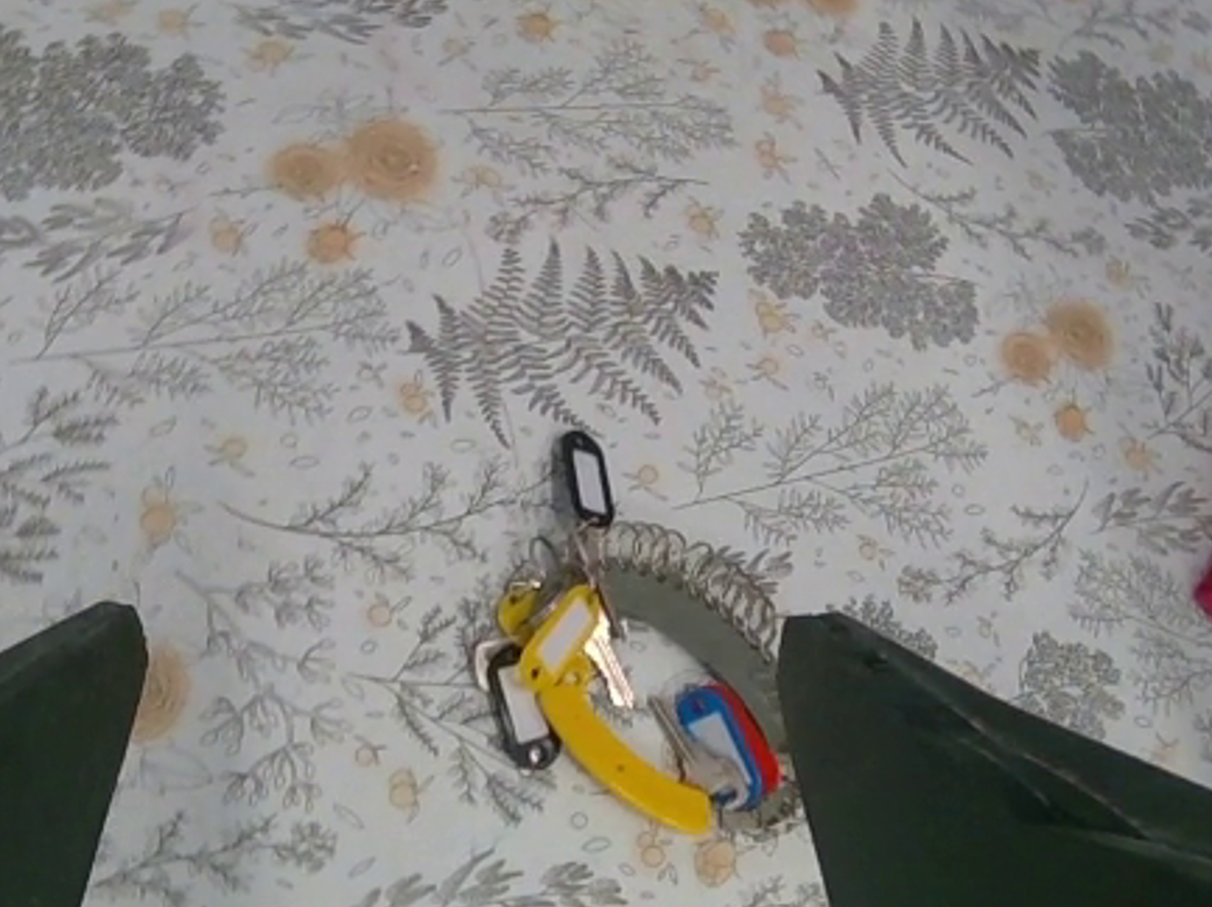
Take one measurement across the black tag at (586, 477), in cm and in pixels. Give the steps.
True size: about 4.4 cm
Endpoints: (575, 428), (598, 527)
Size in pixels = sqrt((598 - 575)^2 + (527 - 428)^2) = 102 px
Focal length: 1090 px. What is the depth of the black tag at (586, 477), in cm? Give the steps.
Depth = focal length * true size / size in pixels = 1090 * 4.4 / 102 = 47.0 cm
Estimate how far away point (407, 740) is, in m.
0.414
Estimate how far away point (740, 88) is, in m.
0.567
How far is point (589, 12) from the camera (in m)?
0.562
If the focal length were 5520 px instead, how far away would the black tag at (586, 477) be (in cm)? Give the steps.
Depth = focal length * true size / size in pixels = 5520 * 4.4 / 102 = 238.1 cm
